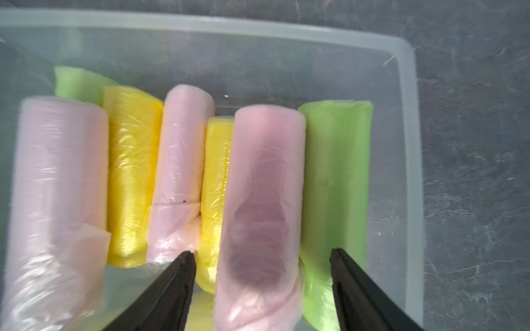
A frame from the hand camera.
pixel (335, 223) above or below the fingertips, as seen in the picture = Above.
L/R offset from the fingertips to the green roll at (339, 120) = 5.1 centimeters to the right.
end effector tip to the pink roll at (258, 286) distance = 2.6 centimeters.
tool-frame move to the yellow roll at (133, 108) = 10.9 centimeters to the left; 5.5 centimeters up; 9.4 centimeters forward.
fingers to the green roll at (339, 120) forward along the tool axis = 5.9 centimeters.
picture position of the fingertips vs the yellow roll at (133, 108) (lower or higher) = Lower.
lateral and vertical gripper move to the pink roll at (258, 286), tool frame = 0.2 centimeters to the left; 2.5 centimeters down.
